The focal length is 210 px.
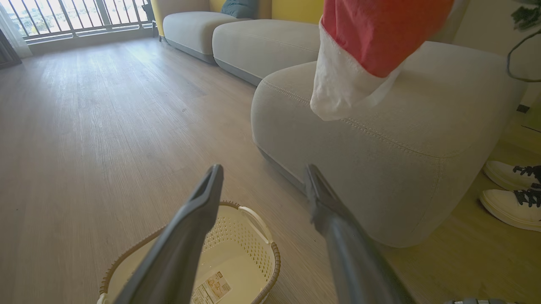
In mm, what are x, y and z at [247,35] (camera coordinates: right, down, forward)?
(-128, -669, 1239)

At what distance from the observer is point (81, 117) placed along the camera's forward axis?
43.60 inches

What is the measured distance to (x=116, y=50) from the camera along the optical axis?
2.300 metres

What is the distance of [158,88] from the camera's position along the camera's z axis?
141.5 cm

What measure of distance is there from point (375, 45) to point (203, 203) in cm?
17.4

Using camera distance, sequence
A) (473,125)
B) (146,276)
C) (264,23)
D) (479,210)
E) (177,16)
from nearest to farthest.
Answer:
(146,276) < (473,125) < (479,210) < (264,23) < (177,16)

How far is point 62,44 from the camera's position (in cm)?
240.5

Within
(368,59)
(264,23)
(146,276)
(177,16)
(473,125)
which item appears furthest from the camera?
(177,16)

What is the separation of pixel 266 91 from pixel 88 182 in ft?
2.369

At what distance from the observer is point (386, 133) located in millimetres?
385

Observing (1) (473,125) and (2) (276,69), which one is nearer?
(1) (473,125)

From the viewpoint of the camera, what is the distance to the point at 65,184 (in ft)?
2.374

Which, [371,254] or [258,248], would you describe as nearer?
[371,254]

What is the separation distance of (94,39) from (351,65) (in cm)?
356.9

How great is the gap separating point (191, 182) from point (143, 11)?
3.376m

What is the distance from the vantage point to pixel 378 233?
1.446 feet

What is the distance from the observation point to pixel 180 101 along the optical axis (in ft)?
4.128

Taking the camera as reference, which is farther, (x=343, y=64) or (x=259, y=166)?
(x=259, y=166)

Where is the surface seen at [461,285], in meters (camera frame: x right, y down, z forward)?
(0.474, 0.345, 0.478)

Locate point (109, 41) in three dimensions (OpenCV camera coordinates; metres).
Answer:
(-2.113, -1.395, 2.661)

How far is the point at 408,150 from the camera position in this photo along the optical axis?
0.360m

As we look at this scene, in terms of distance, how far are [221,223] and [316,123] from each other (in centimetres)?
33.7

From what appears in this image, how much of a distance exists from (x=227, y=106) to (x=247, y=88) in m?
0.300
